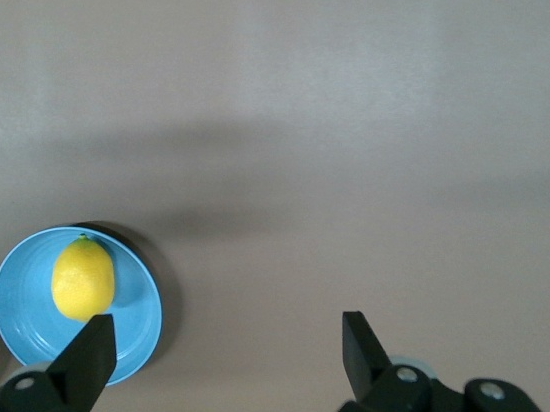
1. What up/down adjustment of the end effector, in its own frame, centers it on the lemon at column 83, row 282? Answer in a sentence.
It's 7.7 cm down in the gripper's frame.
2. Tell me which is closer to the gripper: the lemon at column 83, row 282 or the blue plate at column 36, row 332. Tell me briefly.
The lemon.
